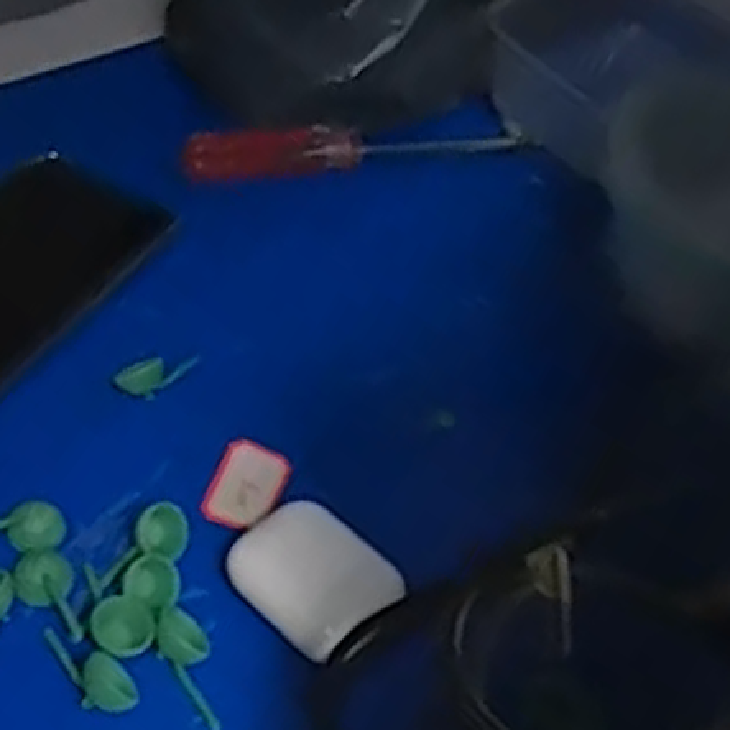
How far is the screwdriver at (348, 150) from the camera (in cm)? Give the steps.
Opposite edges: (181, 159), (521, 137)
Actual size across the line of sight ≈ 16.3 cm
Size in pixels = sqrt((521 - 181)^2 + (159 - 137)^2) = 341 px
Focal length ≈ 1190 px
Distance from the camera = focal length * actual size / size in pixels = 1190 * 16.3 / 341 = 56.9 cm
